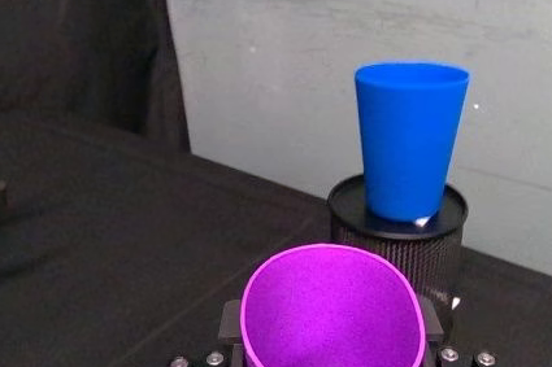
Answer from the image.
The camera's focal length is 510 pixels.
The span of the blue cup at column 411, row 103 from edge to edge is 5.0 cm.
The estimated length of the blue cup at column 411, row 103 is 9.6 cm.
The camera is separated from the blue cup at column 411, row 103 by 26.3 cm.
